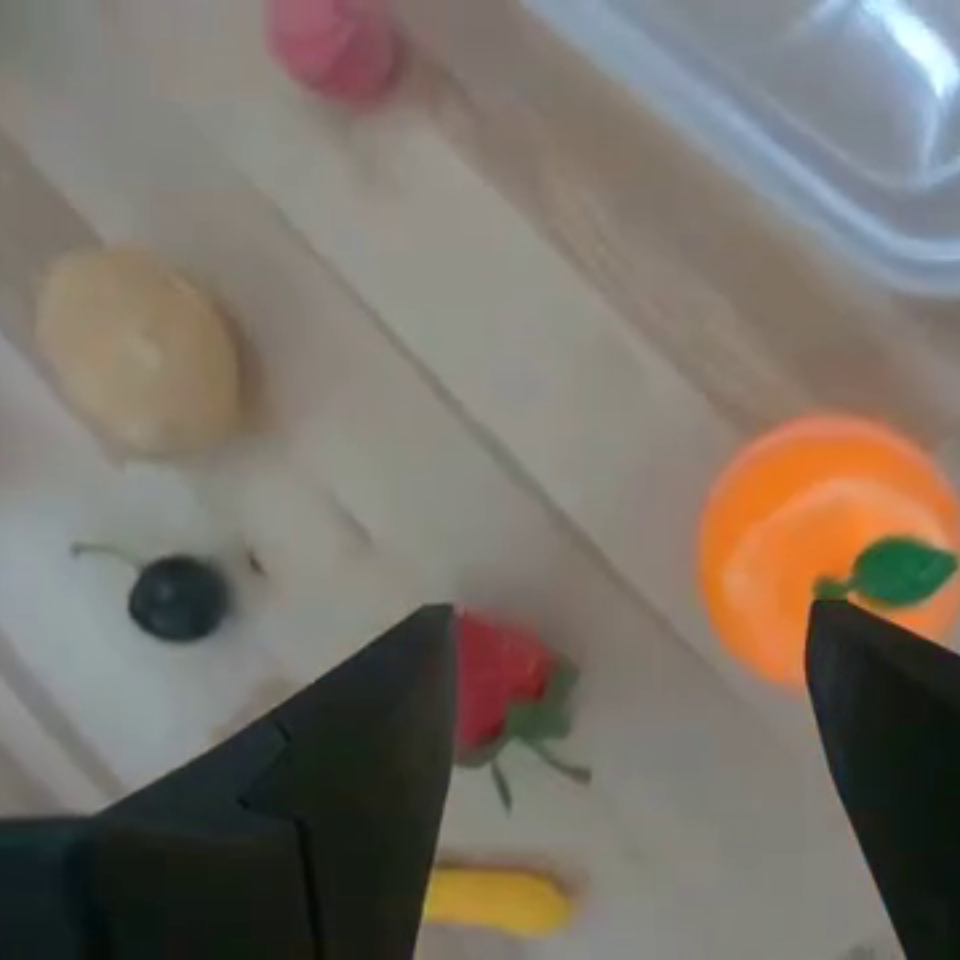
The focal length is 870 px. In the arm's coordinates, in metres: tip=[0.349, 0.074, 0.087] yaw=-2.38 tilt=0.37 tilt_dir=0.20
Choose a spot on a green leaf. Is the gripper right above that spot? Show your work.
Green leaf: at (908, 569)
Going straight down, the gripper lands at: (706, 534)
Gap right in the image ≈ 0.036 m
Gap up in the image ≈ -0.003 m
Image right, in the arm's axes = (cos(yaw), sin(yaw)) = (cos(-2.38), sin(-2.38)) = (-0.724, -0.690)
Image up, in the arm's axes = (-sin(yaw), cos(yaw)) = (0.690, -0.724)
Move = gap right × image right + gap up × image up = 0.036 × (-0.724, -0.690) + (-0.003) × (0.690, -0.724) = (-0.028, -0.023) m
New position = tip + move = (0.349, 0.074) + (-0.028, -0.023) = (0.321, 0.051) m
Length of the move = √((-0.028)² + (-0.023)²) = 0.036 m
Lined up (within 0.02 m)? 0.036 ≥ 0.02, so no
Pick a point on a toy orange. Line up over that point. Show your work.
Toy orange: at (830, 510)
Going straight down, the gripper lands at: (706, 534)
Gap right in the image ≈ 0.022 m
Gap up in the image ≈ 0.007 m
Image right, in the arm's axes = (cos(yaw), sin(yaw)) = (cos(-2.38), sin(-2.38)) = (-0.724, -0.690)
Image up, in the arm's axes = (-sin(yaw), cos(yaw)) = (0.690, -0.724)
Move = gap right × image right + gap up × image up = 0.022 × (-0.724, -0.690) + 0.007 × (0.690, -0.724) = (-0.011, -0.020) m
New position = tip + move = (0.349, 0.074) + (-0.011, -0.020) = (0.338, 0.054) m
Length of the move = √((-0.011)² + (-0.020)²) = 0.023 m
Already lined up (within 0.02 m)? 0.023 ≥ 0.02, so no
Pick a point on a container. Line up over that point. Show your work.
Container: at (942, 129)
Going straight down, the gripper lands at: (706, 534)
Gap right in the image ≈ 0.041 m
Gap up in the image ≈ 0.080 m
Image right, in the arm's axes = (cos(yaw), sin(yaw)) = (cos(-2.38), sin(-2.38)) = (-0.724, -0.690)
Image up, in the arm's axes = (-sin(yaw), cos(yaw)) = (0.690, -0.724)
Move = gap right × image right + gap up × image up = 0.041 × (-0.724, -0.690) + 0.080 × (0.690, -0.724) = (0.026, -0.086) m
New position = tip + move = (0.349, 0.074) + (0.026, -0.086) = (0.375, -0.012) m
Length of the move = √(0.026² + (-0.086)²) = 0.090 m
Already lined up (within 0.02 m)? 0.090 ≥ 0.02, so no
